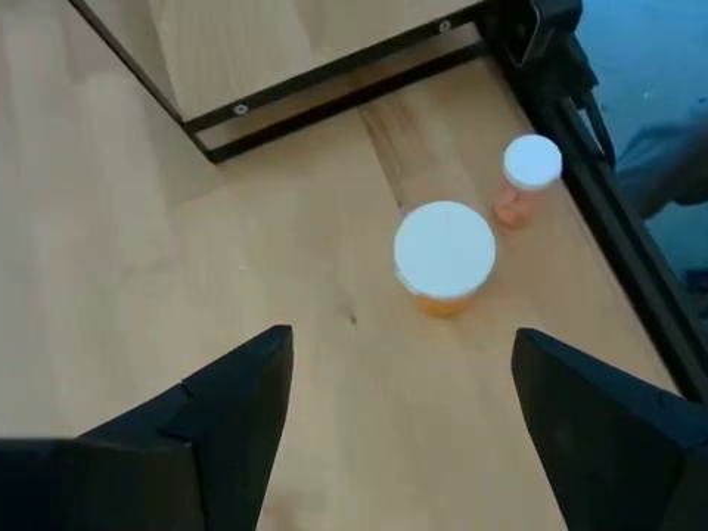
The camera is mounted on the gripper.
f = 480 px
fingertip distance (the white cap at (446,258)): 0.108m
